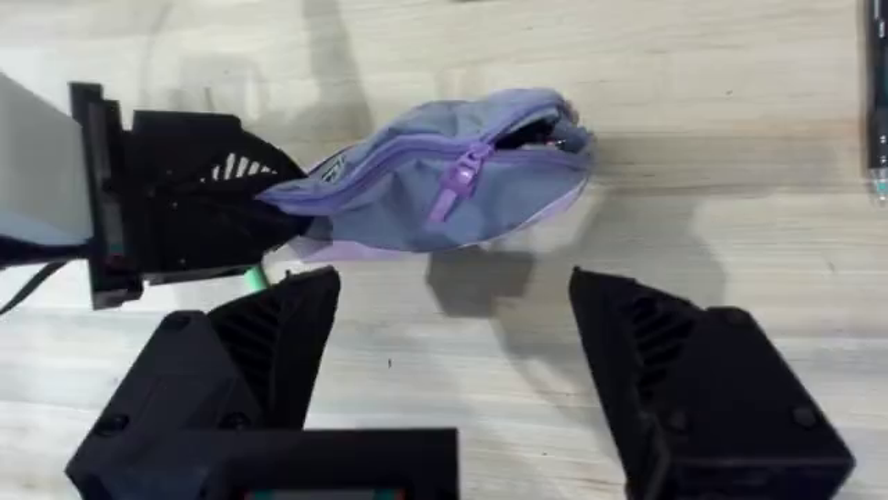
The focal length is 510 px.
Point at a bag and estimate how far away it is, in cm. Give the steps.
Pixel: (476, 167)
Endpoints: (313, 217), (586, 131)
Size in the image = sqrt((586 - 313)**2 + (217 - 131)**2) = 286 px
True size ~ 16.5 cm
Depth = focal length * true size / size in the image = 510 * 16.5 / 286 = 29.4 cm
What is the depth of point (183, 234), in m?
0.26
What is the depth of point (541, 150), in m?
0.27
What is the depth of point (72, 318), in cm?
45.3
